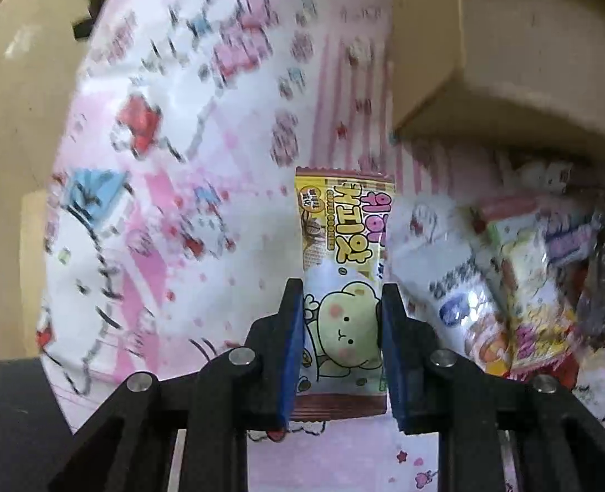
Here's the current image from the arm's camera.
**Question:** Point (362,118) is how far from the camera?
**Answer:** It's 7.2 inches away.

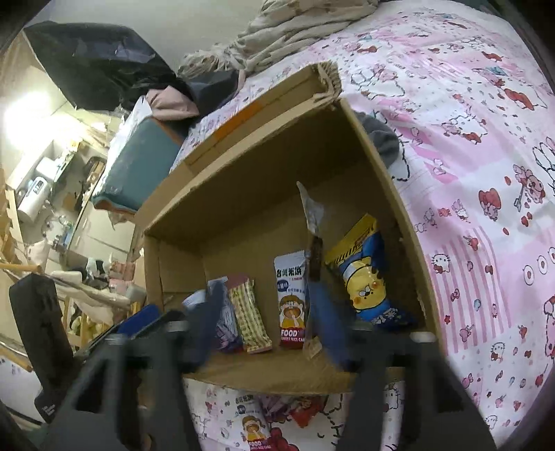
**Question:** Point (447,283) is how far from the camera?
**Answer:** It's 5.5 inches away.

